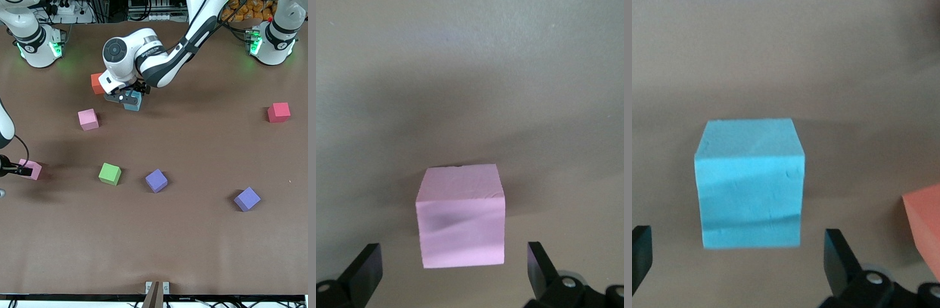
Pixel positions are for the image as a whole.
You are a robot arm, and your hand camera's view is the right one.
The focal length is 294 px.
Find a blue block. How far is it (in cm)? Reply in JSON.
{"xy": [749, 183], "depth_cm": 15.2}
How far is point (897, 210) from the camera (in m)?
0.238
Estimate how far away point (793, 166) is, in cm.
14.9
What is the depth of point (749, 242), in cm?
16.4
